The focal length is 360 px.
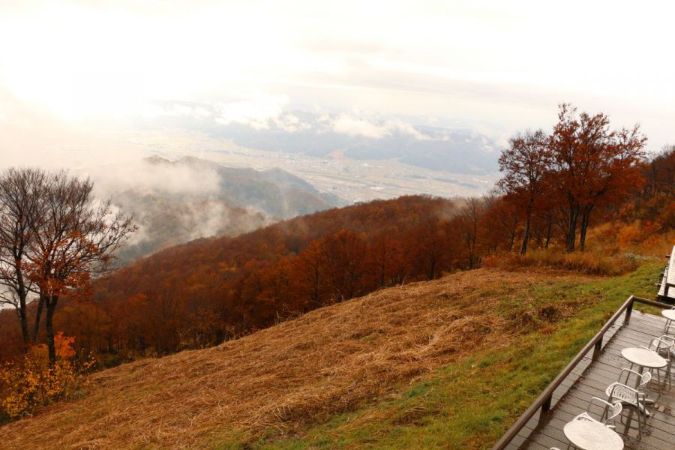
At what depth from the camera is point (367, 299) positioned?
67.6ft

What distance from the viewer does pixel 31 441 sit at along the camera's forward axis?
42.8ft

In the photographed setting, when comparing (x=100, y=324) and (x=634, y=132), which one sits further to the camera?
(x=100, y=324)

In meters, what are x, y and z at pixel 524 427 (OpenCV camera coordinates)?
(3.36, 3.63, 6.50)

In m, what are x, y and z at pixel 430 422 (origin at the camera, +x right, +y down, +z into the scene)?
(1.99, 4.21, 7.71)

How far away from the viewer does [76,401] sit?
1691cm

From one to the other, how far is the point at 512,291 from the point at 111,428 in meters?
16.3

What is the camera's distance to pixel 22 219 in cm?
1869

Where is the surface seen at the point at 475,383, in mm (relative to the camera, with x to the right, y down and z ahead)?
(3361, 3874, 8828)

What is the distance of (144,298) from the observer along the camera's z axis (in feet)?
242

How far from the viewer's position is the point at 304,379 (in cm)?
1215

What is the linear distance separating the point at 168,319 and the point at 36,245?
51.8 m

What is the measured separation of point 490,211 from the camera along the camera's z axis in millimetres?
45531

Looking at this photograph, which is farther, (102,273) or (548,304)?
(102,273)

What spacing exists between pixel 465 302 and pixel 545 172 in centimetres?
1597

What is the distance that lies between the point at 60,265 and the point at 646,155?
3574 centimetres

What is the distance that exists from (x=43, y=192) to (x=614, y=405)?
2487 cm

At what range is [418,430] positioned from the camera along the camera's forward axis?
748cm

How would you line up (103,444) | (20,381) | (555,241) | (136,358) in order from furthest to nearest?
(136,358) > (555,241) > (20,381) > (103,444)

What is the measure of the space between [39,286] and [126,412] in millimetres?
10060

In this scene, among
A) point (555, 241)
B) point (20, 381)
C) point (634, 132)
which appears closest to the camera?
point (20, 381)

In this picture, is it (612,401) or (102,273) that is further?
(102,273)

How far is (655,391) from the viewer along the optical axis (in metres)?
7.46
